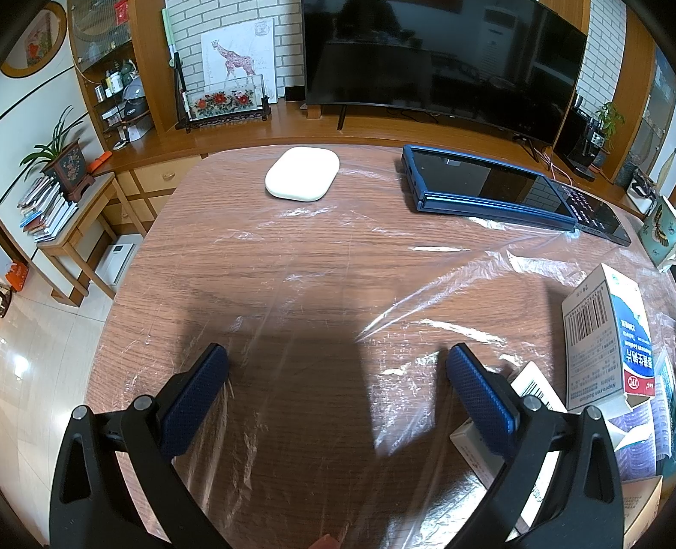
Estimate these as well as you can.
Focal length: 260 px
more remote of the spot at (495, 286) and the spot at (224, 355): The spot at (495, 286).
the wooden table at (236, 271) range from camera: 14 centimeters.
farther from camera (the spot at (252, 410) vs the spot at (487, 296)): The spot at (487, 296).
